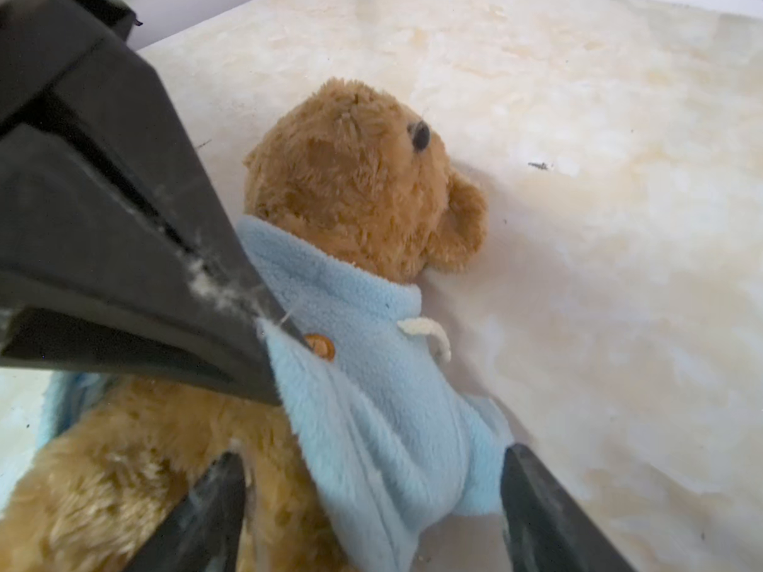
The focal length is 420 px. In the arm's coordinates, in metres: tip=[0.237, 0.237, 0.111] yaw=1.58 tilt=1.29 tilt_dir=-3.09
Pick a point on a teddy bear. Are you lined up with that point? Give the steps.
Teddy bear: at (377, 453)
Where the gripper would land, going straight down: (377, 501)
Error right in the picture: about 0.000 m
Error up in the picture: about 0.012 m
Picture right, in the arm's axes = (cos(yaw), sin(yaw)) = (cos(1.58), sin(1.58)) = (-0.009, 1.000)
Picture up, in the arm's axes = (-sin(yaw), cos(yaw)) = (-1.000, -0.009)
Move = error right * picture right + error up * picture up = 0.000 * (-0.009, 1.000) + 0.012 * (-1.000, -0.009) = (-0.012, 0.000) m
Goal = tip + move = (0.237, 0.237) + (-0.012, 0.000) = (0.225, 0.237) m
Distance to move = sqrt((-0.012)^2 + 0.000^2) = 0.012 m
Lined up (within 0.02 m)? 0.012 < 0.02, so yes
